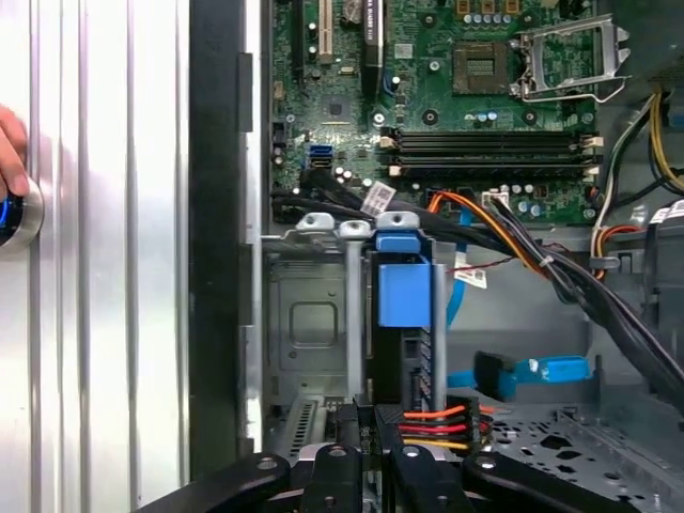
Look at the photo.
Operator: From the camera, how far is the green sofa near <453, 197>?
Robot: I don't see a green sofa.
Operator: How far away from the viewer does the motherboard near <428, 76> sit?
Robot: 12.5 inches
